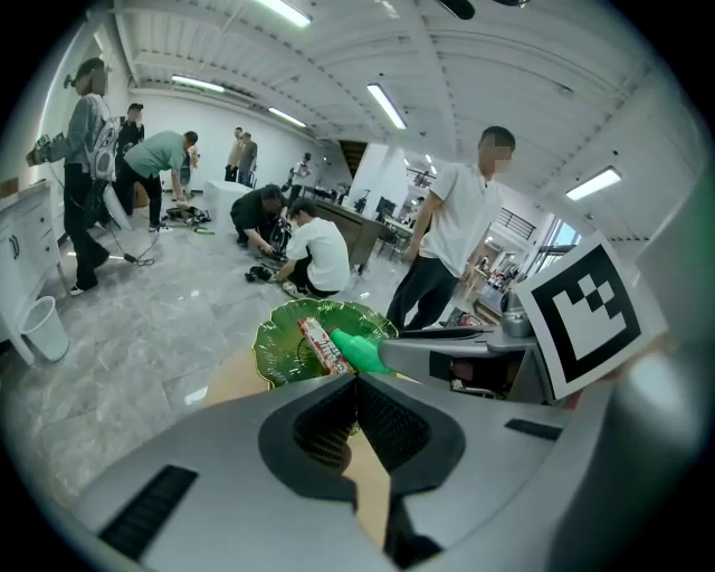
If I'm looking through this camera, how far away is the spot at (343, 273)? In feet, please. 4.2
Which is farther away in this picture, the red-and-white candy pack at (322, 344) or the spot at (411, 288)? spot at (411, 288)
depth of the spot at (306, 260)
In feet, please. 4.0
What is the depth separation between the spot at (277, 227) and the spot at (369, 286), the farther of the two? In feet, please. 1.5
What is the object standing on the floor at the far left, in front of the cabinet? It is a white waste bin.
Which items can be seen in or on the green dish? A red-and-white pack and a green object.
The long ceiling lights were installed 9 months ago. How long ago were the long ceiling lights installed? 9 months ago
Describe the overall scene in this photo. A gripper is in the foreground of a bright indoor space with a shiny grey floor. Several people are standing, bending or crouching around the room, some of them handling equipment on the floor. A green dish holding a red-and-white pack and a green object sits just beyond the gripper.
